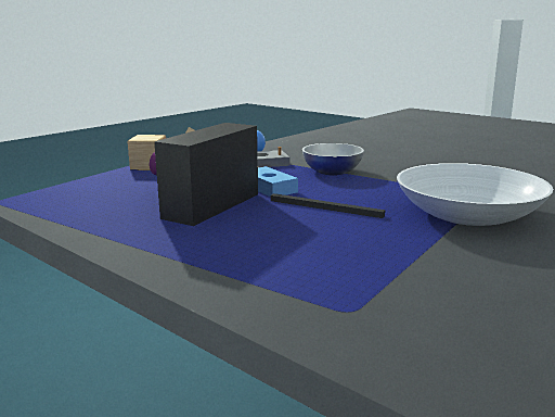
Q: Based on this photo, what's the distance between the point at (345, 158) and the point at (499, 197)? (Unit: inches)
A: 8.3
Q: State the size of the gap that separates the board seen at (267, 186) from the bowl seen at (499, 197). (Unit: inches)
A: 5.2
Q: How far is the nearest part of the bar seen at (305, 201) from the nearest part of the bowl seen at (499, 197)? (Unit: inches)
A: 1.1
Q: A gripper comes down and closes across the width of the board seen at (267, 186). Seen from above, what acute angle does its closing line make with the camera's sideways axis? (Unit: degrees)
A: 34
